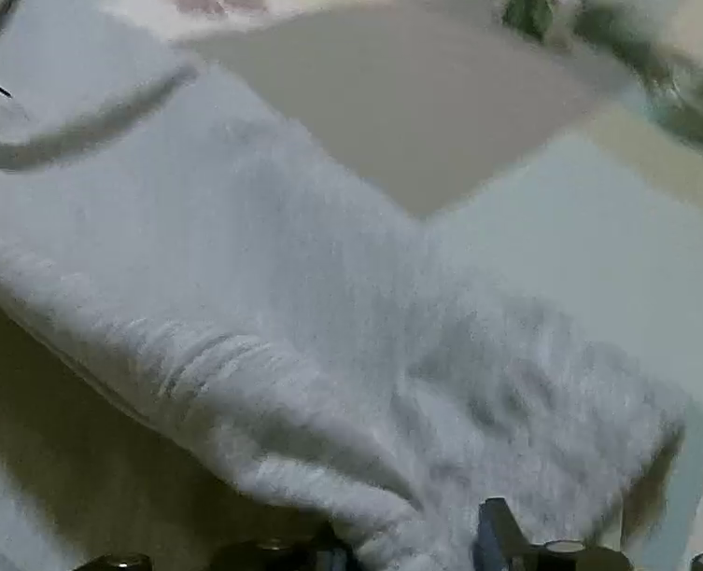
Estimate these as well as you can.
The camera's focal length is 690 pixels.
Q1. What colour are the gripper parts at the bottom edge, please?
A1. They are black or very dark.

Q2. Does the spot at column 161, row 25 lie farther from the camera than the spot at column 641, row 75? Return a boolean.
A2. False

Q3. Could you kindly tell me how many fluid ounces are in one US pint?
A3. There are 16 US fluid ounces in one US pint.

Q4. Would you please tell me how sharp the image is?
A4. The image is rather soft and blurry, with little fine detail.

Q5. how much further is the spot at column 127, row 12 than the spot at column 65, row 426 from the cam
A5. 298 mm.

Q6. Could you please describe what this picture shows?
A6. A pale grey-blue piece of clothing, which looks like a short-sleeved top, lies bunched up on a surface patterned with muted geometric patches and some leafy print, with dark gripper parts along the bottom edge.

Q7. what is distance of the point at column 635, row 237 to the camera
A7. Roughly 413 mm from the viewpoint.

